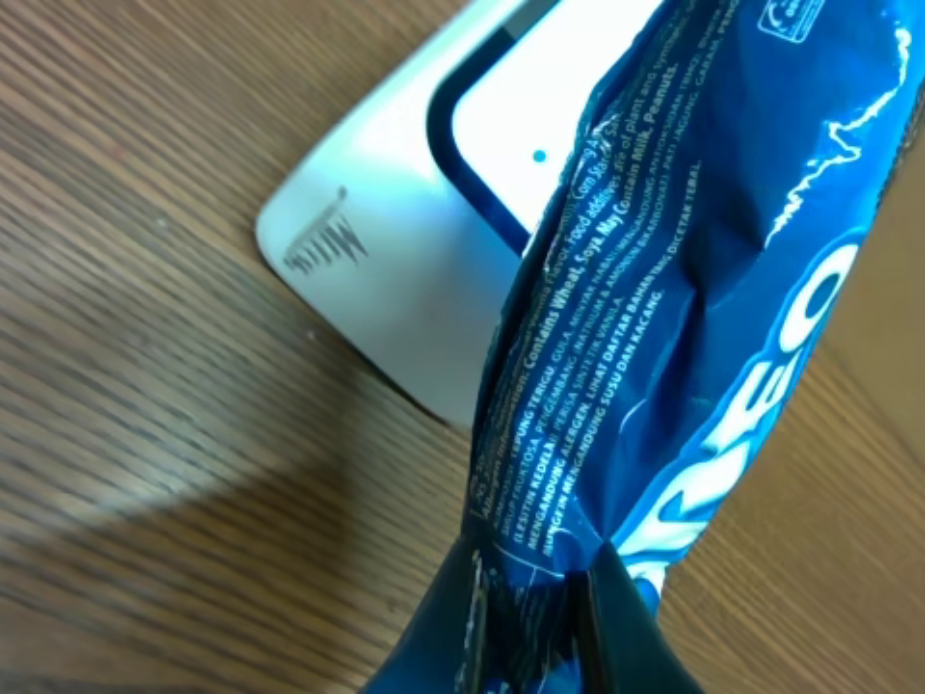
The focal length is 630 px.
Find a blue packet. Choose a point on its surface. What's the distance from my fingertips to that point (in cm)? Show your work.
Where the fingertips would meet: at (530, 574), depth ~ 9.5 cm
Blue packet: at (762, 103), depth ~ 7.0 cm
Ahead = object depth - fingertip depth = 7.0 - 9.5 = -2.5 cm
Right of the fingertips ~ 2.6 cm
Down from the fingertips ~ -6.2 cm
Straight-line distance = sqrt(ahead**2 + right**2 + down**2) = sqrt((-2.5)**2 + 2.6**2 + (-6.2)**2) = 7.2 cm
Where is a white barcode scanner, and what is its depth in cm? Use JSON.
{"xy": [403, 214], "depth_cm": 14.6}
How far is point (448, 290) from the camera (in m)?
0.16
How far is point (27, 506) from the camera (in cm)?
14.0
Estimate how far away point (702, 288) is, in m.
0.07
